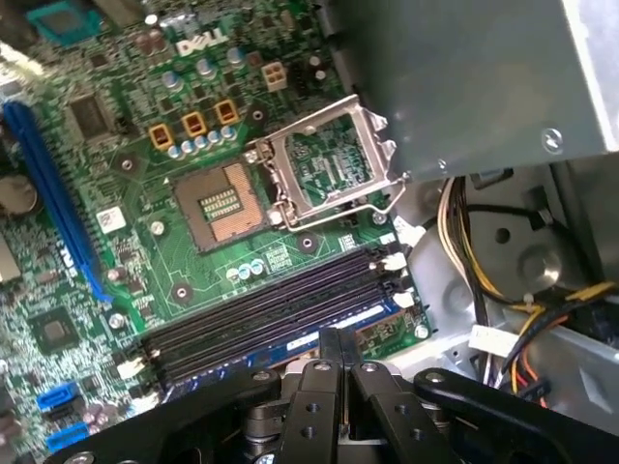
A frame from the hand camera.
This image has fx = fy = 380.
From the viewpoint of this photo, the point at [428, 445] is 7.4 cm away.
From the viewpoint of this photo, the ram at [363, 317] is 19.9 cm away.
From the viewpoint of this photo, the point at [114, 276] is 19.8 cm away.
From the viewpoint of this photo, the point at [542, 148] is 9.4 cm away.
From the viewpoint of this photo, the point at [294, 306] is 21.2 cm away.
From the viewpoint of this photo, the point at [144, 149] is 20.4 cm away.
